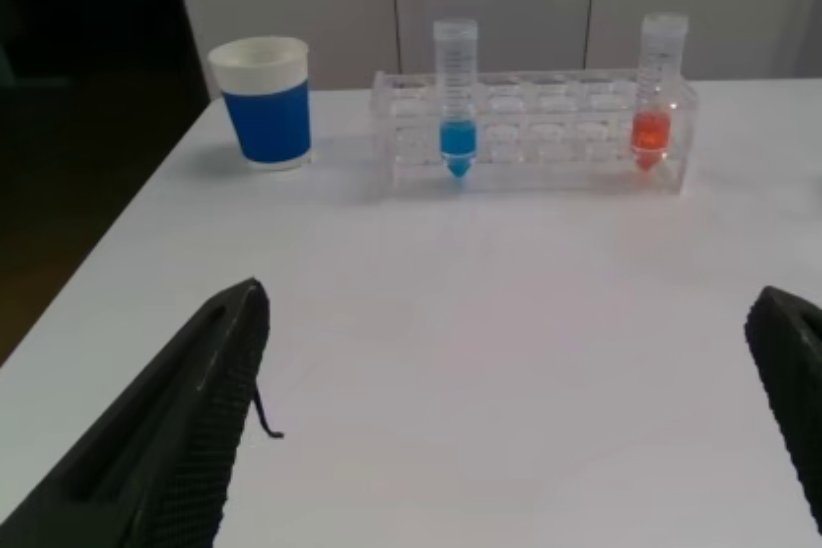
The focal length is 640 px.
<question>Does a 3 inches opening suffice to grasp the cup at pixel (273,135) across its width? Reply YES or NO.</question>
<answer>YES.</answer>
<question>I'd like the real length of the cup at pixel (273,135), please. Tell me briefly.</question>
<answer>Roughly 4.2 inches.</answer>
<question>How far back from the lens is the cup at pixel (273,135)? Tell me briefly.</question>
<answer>Around 20.4 inches.</answer>
